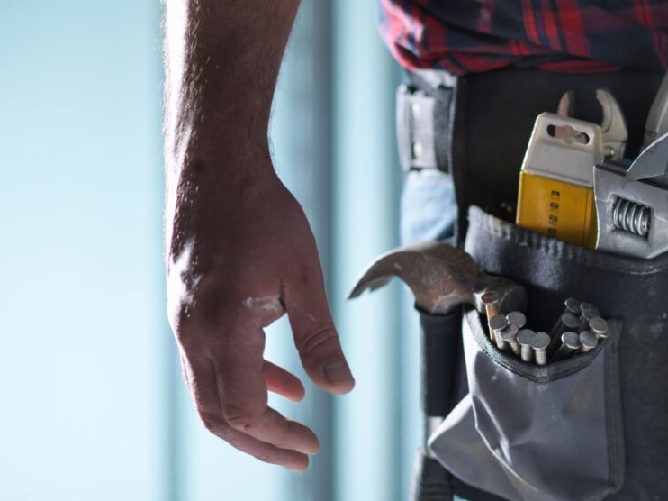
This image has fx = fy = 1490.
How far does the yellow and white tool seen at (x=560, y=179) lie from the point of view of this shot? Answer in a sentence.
Relative to the camera, the yellow and white tool seen at (x=560, y=179) sits at a depth of 82.0 centimetres.
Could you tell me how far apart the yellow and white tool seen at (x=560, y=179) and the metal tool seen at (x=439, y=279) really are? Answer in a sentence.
The distance from the yellow and white tool seen at (x=560, y=179) to the metal tool seen at (x=439, y=279) is 9.2 centimetres.
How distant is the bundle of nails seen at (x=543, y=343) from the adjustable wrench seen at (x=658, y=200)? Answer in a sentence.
The bundle of nails seen at (x=543, y=343) lies at a distance from the adjustable wrench seen at (x=658, y=200) of about 9.7 centimetres.
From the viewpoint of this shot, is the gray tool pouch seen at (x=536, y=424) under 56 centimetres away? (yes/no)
no
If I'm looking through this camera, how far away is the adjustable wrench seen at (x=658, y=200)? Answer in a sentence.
Looking through the camera, the adjustable wrench seen at (x=658, y=200) is about 76.8 centimetres away.
